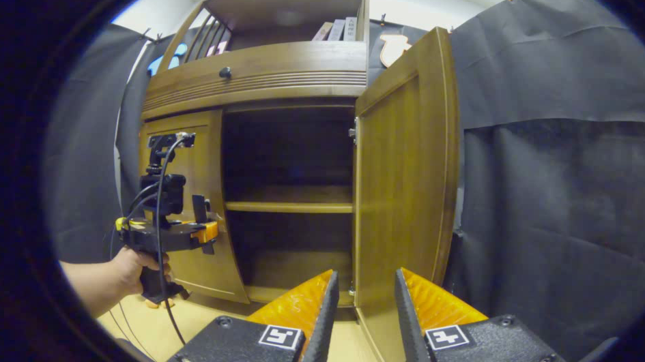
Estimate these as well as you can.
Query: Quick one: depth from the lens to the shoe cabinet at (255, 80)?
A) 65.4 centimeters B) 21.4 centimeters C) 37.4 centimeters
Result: C
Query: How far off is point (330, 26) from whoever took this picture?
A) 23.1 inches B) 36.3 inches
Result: A
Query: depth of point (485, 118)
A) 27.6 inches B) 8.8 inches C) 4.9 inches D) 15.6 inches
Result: A
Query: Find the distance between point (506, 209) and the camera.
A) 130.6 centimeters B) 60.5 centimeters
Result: B
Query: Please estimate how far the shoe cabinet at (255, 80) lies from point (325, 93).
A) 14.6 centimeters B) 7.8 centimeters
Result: A
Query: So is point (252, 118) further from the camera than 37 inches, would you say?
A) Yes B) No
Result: B
